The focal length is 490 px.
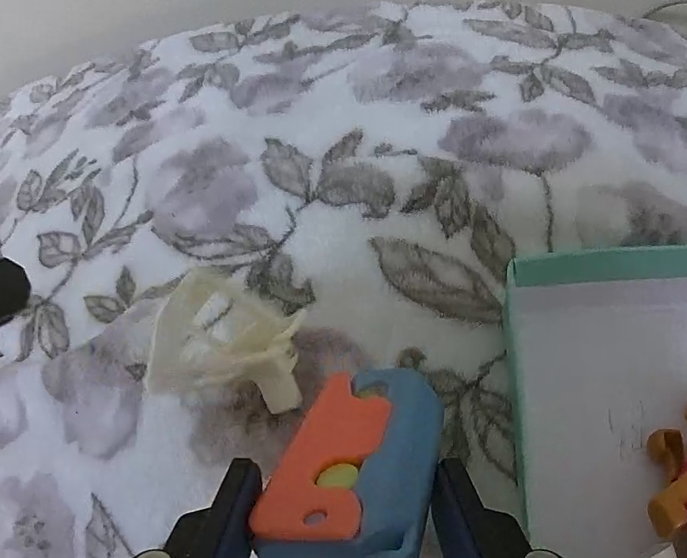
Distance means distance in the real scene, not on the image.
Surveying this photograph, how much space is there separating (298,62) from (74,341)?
212 mm

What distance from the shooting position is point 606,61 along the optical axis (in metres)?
0.240

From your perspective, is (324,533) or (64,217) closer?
(324,533)

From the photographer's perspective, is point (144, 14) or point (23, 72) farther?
point (23, 72)

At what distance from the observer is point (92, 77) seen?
1.240ft

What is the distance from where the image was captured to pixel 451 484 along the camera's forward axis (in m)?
0.100

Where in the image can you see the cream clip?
[214, 348]

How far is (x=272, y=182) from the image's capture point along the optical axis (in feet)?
0.756

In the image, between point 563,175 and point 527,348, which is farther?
point 563,175

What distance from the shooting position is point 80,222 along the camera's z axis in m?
0.256

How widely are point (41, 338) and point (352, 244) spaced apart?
0.534 ft

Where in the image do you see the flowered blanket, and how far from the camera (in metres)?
[412,118], 0.235 metres

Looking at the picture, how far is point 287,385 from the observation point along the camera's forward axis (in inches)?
6.40

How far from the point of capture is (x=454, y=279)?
0.181 metres

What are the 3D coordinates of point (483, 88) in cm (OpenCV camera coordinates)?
(7.4, -10.3, 24.0)

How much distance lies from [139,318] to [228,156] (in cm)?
10.1

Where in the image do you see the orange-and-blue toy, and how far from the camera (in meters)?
[356, 458], 0.106 meters

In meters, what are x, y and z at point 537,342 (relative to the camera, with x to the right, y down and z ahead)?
(0.066, 0.020, 0.156)

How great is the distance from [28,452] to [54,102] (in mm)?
339

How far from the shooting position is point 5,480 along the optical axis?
6.85 inches
